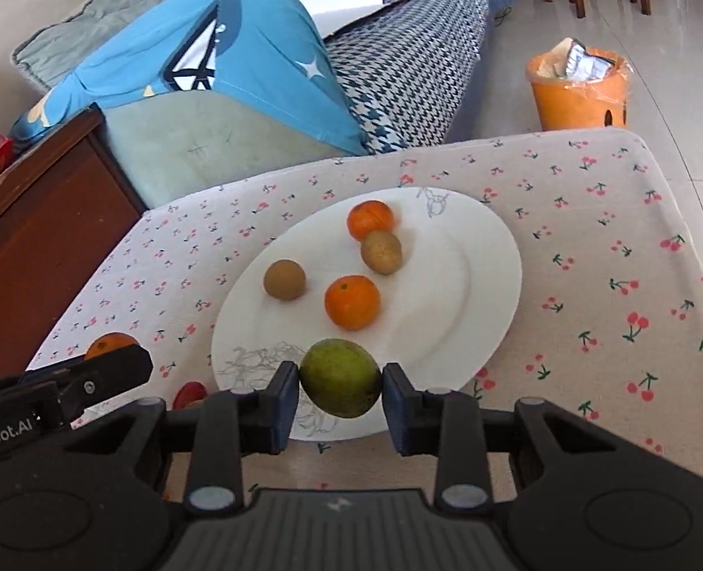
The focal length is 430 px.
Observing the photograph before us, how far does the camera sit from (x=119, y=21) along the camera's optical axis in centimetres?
66.8

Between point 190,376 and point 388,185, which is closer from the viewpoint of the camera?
point 190,376

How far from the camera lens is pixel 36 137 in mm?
514

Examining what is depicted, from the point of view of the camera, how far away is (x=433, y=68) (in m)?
0.702

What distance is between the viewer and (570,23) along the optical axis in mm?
1429

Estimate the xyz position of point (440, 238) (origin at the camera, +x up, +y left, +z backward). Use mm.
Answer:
(31, -59, -278)

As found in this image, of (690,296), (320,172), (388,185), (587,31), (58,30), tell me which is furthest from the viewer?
(587,31)

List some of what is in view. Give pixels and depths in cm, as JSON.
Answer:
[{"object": "green fruit", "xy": [340, 384], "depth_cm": 13.6}, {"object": "orange bin", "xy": [579, 89], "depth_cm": 55.7}]

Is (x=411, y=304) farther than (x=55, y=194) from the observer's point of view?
No

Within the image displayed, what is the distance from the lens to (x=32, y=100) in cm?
65.3

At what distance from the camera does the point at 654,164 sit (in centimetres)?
25.2

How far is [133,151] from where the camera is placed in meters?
0.480

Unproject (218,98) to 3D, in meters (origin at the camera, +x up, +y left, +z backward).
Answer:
(0.187, 0.133, -0.385)

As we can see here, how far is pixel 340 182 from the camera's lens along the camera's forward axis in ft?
1.270

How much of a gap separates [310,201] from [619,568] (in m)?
0.378

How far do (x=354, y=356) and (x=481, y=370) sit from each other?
0.096m

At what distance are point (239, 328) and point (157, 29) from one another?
309 millimetres

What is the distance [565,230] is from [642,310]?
79 millimetres
